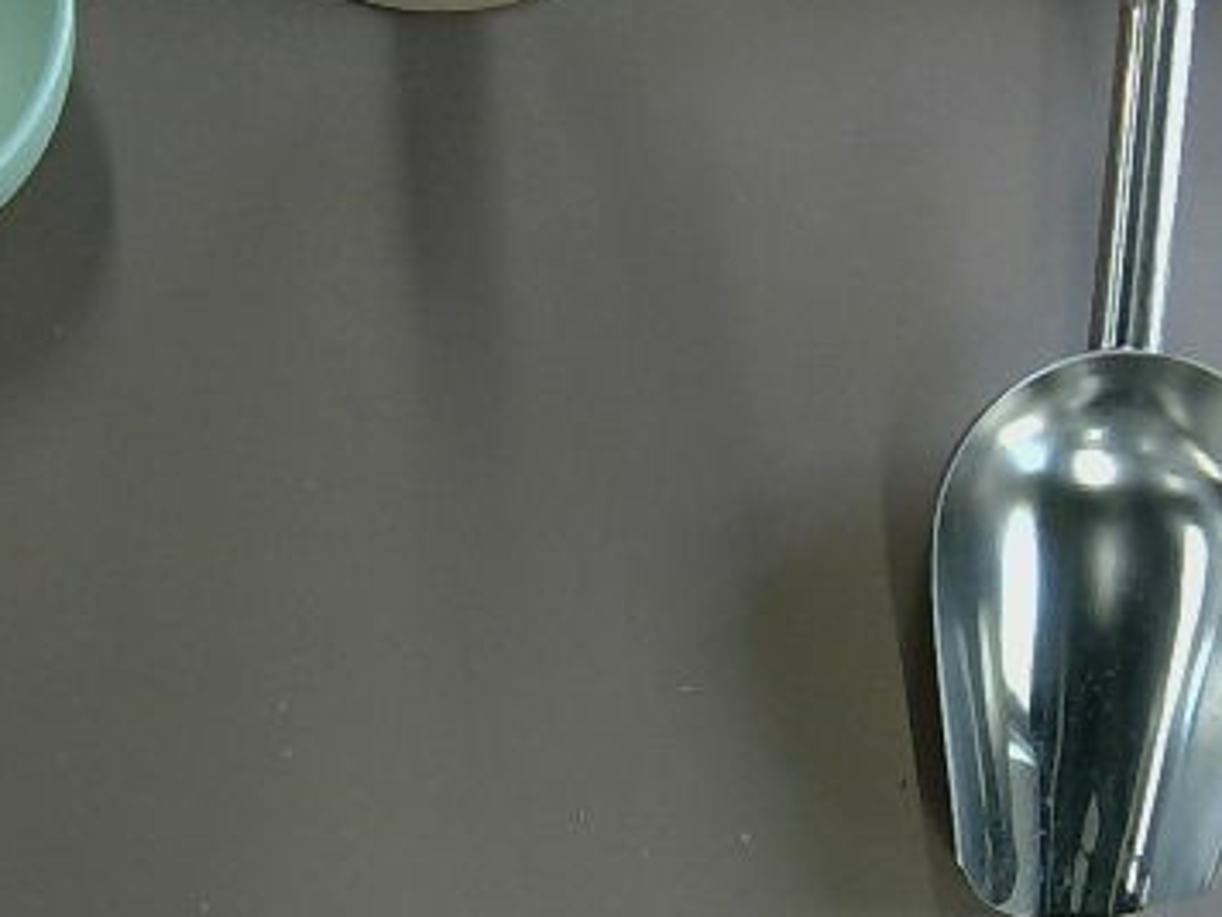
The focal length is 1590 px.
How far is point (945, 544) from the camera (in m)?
0.40
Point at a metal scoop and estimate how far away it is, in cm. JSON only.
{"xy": [1120, 520], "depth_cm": 41.6}
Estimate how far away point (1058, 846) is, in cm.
41.5
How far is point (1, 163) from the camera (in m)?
0.36
